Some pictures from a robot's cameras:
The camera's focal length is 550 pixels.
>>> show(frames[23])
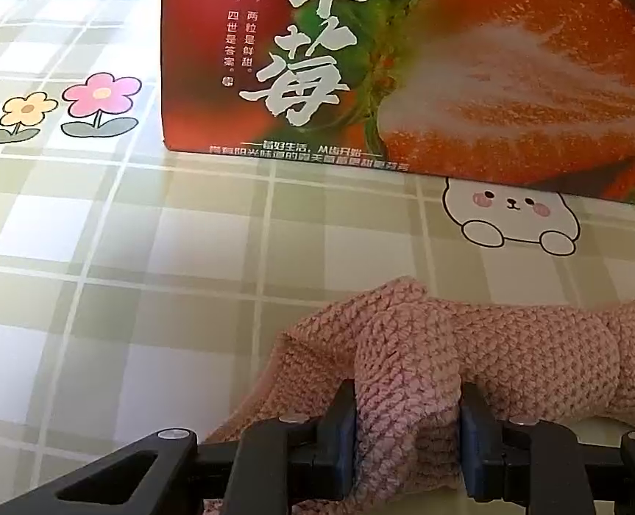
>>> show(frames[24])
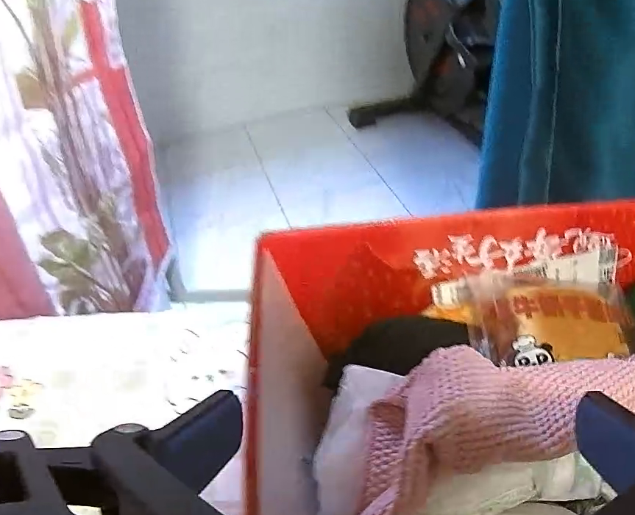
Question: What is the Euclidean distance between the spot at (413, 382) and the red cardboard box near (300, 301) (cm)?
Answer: 12.9cm

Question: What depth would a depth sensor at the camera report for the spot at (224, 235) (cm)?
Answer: 143.2cm

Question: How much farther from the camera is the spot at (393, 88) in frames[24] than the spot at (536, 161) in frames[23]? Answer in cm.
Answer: 172.6cm

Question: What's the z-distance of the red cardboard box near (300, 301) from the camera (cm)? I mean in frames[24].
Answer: 33.8cm

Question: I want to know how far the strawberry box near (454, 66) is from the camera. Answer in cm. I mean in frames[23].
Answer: 19.7cm

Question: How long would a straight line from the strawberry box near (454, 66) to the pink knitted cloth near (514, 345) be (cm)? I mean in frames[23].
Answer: 11.0cm

